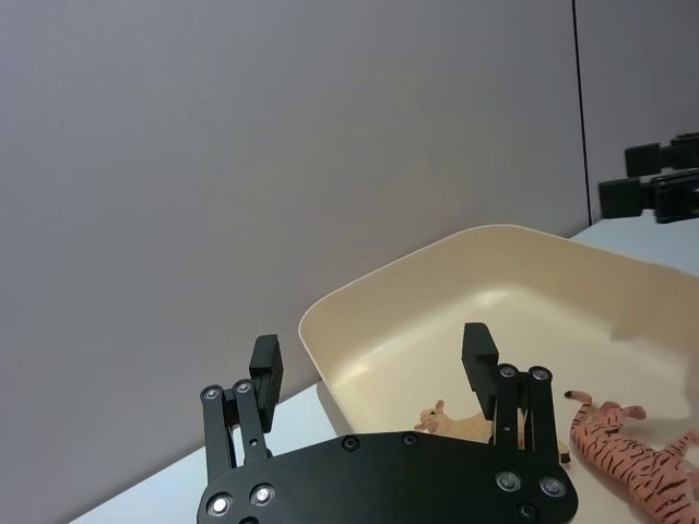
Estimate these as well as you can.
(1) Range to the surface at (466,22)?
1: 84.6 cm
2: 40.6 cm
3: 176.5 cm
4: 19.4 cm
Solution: 2: 40.6 cm
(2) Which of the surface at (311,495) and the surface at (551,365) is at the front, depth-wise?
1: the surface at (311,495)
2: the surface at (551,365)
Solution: 1: the surface at (311,495)
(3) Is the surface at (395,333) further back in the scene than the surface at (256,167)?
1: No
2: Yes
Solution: 2: Yes
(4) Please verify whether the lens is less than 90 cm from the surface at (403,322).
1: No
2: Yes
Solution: 2: Yes
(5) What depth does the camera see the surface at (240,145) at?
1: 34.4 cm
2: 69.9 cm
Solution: 1: 34.4 cm
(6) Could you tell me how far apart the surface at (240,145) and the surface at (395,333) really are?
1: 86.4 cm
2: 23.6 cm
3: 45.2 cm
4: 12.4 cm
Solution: 2: 23.6 cm
